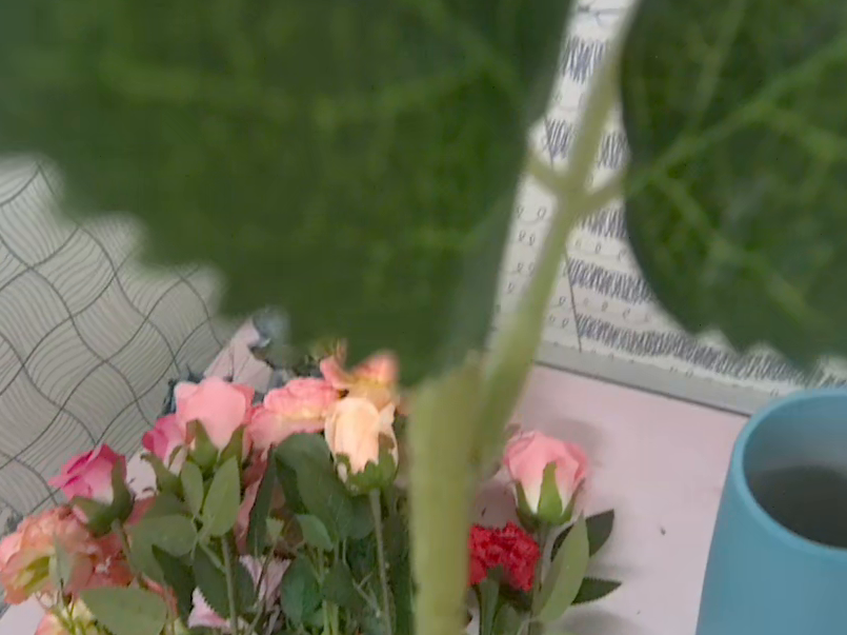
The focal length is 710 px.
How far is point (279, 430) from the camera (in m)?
0.475
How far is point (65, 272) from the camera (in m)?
0.642
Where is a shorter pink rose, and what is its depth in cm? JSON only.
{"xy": [549, 464], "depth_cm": 47.8}
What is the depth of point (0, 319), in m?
0.605
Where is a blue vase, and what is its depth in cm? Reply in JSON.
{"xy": [844, 495], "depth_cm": 28.0}
